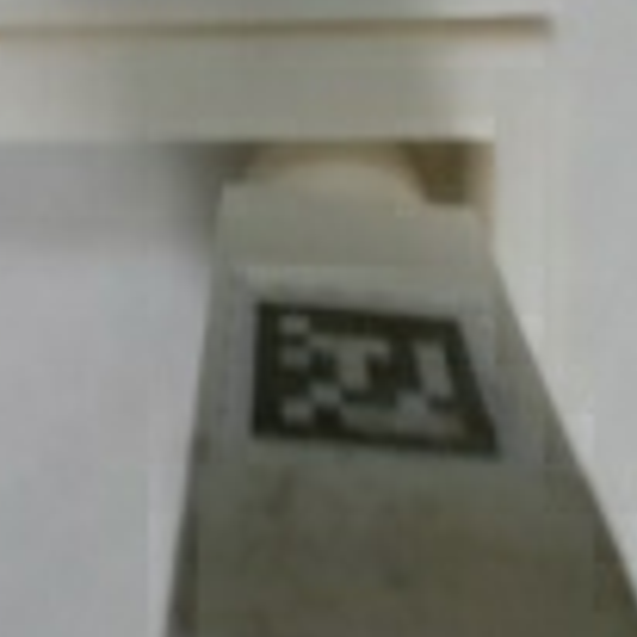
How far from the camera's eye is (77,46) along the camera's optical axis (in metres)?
0.11

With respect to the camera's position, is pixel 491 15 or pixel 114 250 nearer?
pixel 491 15

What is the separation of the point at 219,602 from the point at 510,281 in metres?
0.07

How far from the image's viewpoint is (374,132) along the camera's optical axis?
0.12m

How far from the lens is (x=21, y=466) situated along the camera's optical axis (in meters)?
0.15

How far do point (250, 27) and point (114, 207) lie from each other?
38 mm

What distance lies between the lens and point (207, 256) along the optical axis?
0.14 meters

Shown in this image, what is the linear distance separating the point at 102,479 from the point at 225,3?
0.182 feet

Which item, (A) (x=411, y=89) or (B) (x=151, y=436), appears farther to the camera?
(B) (x=151, y=436)

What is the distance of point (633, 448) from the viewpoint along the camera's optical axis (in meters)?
0.12

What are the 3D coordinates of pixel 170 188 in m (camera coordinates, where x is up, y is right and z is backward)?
(0.011, -0.022, -0.142)

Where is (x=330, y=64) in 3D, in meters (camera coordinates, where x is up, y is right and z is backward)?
(0.017, 0.001, -0.114)

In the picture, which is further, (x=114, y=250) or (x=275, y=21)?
(x=114, y=250)

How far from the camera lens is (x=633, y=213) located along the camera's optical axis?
4.66 inches

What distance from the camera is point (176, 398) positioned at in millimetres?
148

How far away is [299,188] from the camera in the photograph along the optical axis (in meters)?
0.12

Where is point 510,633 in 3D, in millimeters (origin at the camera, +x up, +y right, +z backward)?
(-11, 12, -62)

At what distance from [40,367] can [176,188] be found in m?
0.03

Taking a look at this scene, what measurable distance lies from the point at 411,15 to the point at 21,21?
4.5 cm

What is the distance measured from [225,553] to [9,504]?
9.7 cm

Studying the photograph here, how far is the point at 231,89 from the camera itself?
0.375 feet
